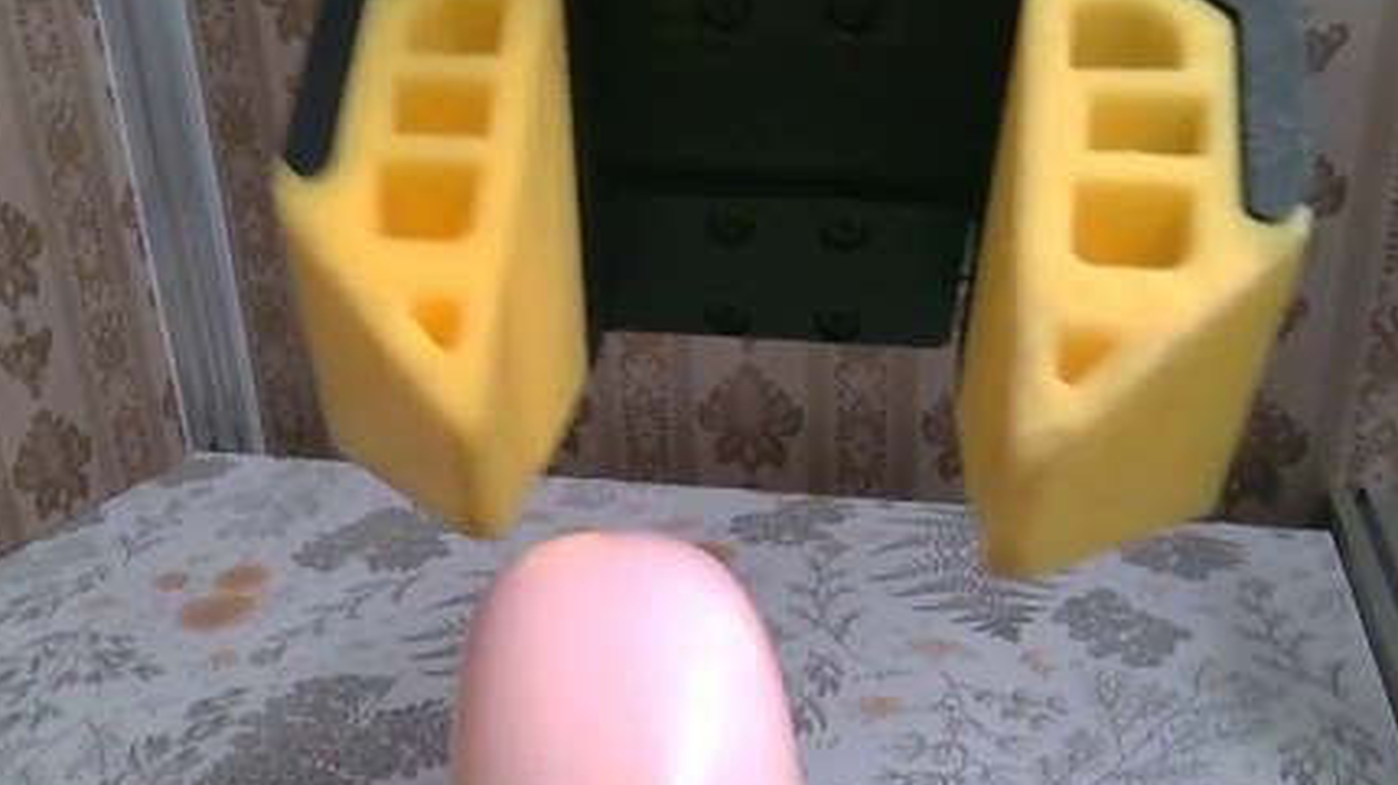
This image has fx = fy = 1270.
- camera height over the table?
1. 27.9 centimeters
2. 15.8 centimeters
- 1.
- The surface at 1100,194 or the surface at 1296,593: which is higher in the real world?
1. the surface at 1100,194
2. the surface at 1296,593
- 1.
